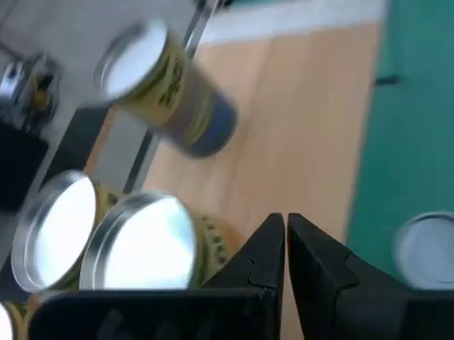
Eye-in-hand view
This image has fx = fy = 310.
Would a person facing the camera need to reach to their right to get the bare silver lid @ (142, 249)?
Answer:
yes
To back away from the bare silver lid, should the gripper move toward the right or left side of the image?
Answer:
right
